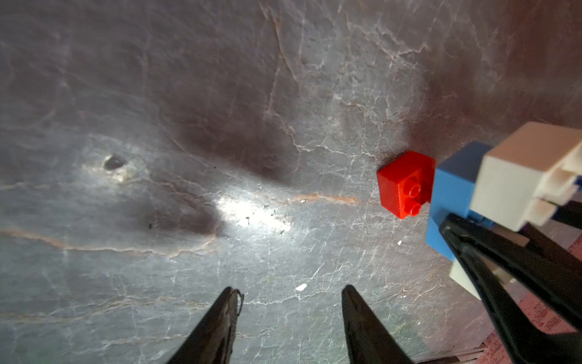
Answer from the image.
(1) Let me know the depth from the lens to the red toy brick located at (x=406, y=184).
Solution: 0.130 m
